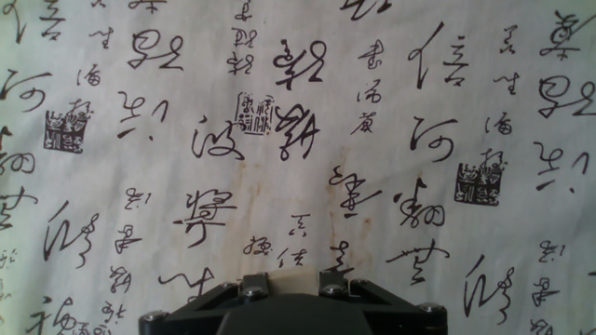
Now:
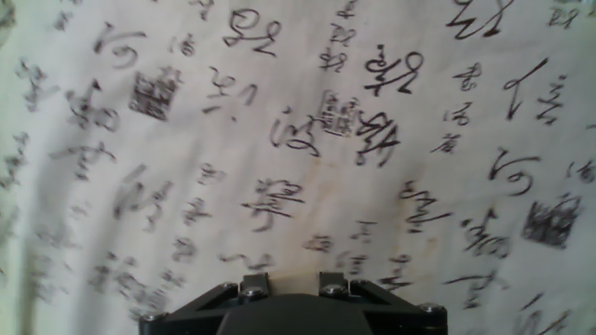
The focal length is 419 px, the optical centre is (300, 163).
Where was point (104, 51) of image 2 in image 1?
[11, 97]
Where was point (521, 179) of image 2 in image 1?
[443, 143]
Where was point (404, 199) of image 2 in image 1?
[334, 185]
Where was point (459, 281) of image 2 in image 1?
[401, 257]
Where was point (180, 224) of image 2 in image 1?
[113, 254]
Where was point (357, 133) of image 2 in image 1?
[276, 129]
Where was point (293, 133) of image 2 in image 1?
[214, 141]
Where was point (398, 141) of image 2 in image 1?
[317, 130]
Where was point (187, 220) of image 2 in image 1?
[120, 248]
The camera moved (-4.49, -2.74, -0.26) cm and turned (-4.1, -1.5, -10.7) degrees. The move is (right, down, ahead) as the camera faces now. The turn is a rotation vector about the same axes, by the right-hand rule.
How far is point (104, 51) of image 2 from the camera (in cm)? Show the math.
In image 1: (11, 97)
Lens distortion: small
Corrected for the turn = (11, 97) rotated by (4.1, 1.5, 10.7) degrees = (42, 16)
Disparity in x = 42 - 104 = -62 px
Pixels from centre = 42 - 300 = -258 px
Depth = (focal length × move right - pixels from centre × move ahead) / disparity = (419 × (-4.49) - (-258) × (-0.26)) / (-62) = (-1881.31 - 67.08) / (-62) = -1948.39 / (-62) = 31.4 cm
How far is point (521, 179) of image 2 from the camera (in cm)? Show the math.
In image 1: (443, 143)
Lens distortion: small
Corrected for the turn = (443, 143) rotated by (4.1, 1.5, 10.7) degrees = (460, 141)
Disparity in x = 460 - 521 = -61 px
Pixels from centre = 460 - 300 = 160 px
Depth = (focal length × move right - pixels from centre × move ahead) / disparity = (419 × (-4.49) - 160 × (-0.26)) / (-61) = (-1881.31 - (-41.6)) / (-61) = -1839.71 / (-61) = 30.2 cm
